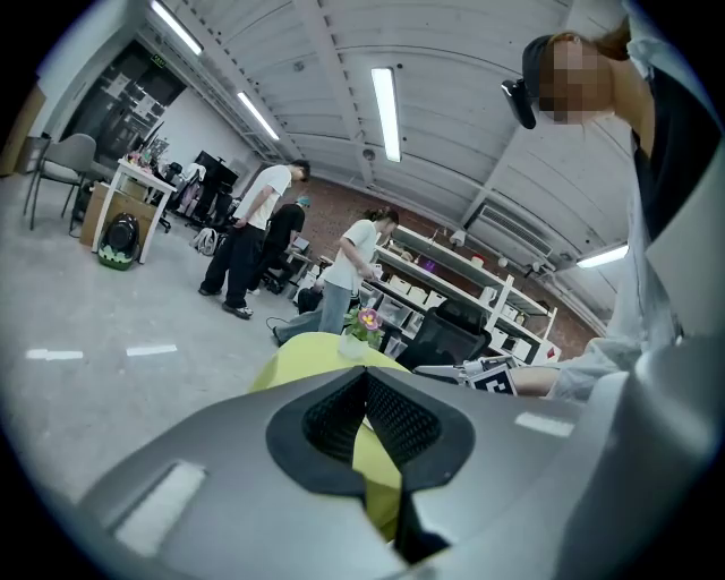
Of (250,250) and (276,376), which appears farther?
(250,250)

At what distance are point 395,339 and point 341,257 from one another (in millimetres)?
1337

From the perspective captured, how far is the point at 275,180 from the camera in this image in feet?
4.040

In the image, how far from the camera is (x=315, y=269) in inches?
103.84

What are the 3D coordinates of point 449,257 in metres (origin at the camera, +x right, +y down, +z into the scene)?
(1.204, -0.402, 2.274)

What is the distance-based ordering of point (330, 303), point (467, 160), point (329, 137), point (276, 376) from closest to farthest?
point (276, 376)
point (330, 303)
point (467, 160)
point (329, 137)

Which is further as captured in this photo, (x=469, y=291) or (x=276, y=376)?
(x=469, y=291)

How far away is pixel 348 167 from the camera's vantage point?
3.120 m

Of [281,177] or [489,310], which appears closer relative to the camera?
[281,177]

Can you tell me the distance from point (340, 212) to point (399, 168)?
1.370 meters

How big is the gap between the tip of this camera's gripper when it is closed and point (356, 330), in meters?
0.322

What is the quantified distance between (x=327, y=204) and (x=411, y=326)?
9.305 feet

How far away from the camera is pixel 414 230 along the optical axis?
2907 millimetres

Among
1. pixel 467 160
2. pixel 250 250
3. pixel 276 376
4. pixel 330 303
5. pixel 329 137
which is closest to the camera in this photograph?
pixel 276 376

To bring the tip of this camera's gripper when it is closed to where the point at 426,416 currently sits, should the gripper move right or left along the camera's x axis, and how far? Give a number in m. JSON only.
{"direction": "right", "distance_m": 0.020}

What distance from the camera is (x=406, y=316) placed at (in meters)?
2.082

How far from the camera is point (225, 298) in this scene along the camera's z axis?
135.6cm

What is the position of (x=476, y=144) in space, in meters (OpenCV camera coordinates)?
(1.252, -1.591, 1.377)

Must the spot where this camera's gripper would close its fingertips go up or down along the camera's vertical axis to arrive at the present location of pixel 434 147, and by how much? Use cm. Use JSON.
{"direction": "up", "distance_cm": 184.1}

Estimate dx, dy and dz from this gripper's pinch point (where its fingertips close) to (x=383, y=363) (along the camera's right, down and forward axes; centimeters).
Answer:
(5.4, 20.5, 42.8)

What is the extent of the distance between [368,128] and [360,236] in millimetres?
2094

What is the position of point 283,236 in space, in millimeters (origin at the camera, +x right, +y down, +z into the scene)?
(-998, -613, 1947)

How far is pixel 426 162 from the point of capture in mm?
1958

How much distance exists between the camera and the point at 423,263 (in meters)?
2.633

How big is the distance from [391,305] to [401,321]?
0.782ft

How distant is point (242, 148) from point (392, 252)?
4712mm

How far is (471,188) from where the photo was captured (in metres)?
2.053
